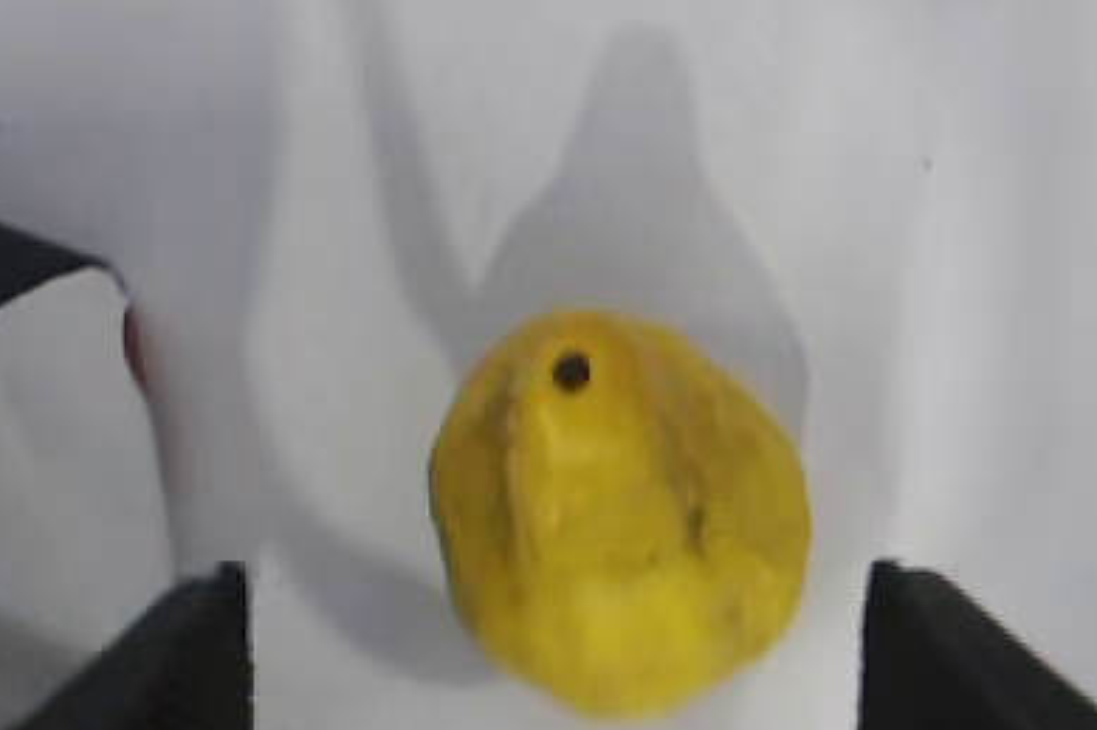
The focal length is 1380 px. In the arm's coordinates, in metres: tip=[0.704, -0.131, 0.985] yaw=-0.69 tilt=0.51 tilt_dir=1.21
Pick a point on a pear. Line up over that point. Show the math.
Pear: pixel (616, 505)
Spot straight below the gripper: (643, 565)
Error right in the image: about -0.004 m
Error up in the image: about 0.010 m
Image right, in the arm's axes = (cos(yaw), sin(yaw)) = (cos(-0.69), sin(-0.69)) = (0.771, -0.637)
Image up, in the arm's axes = (-sin(yaw), cos(yaw)) = (0.637, 0.771)
Move = error right * image right + error up * image up = -0.004 * (0.771, -0.637) + 0.010 * (0.637, 0.771) = (0.003, 0.010) m
Target = tip + move = (0.704, -0.131) + (0.003, 0.010) = (0.707, -0.121) m
Distance to move = sqrt(0.003^2 + 0.010^2) = 0.010 m
Lined up before moving (within 0.02 m)? 0.010 < 0.02, so yes
